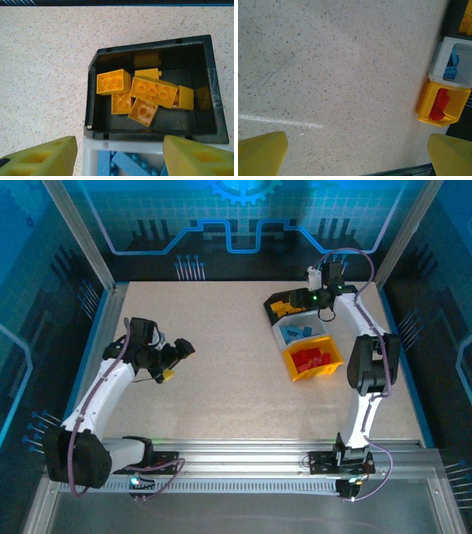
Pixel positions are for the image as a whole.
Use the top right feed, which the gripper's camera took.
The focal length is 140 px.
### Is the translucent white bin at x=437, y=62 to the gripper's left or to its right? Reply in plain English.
With respect to the fingers, the translucent white bin at x=437, y=62 is located on the right.

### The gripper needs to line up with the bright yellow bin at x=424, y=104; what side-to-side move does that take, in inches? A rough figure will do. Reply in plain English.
I need to move sideways to line up with the bright yellow bin at x=424, y=104, and the move is 8 in to the right.

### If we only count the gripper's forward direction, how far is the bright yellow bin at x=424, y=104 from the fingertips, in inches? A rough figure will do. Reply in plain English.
Along where the gripper points, the separation between its tips and the bright yellow bin at x=424, y=104 is 11 in.

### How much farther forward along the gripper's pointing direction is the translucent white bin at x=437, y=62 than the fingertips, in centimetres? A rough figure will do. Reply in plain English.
The gripper's remaining advance to be level with the translucent white bin at x=437, y=62 is 31 cm.

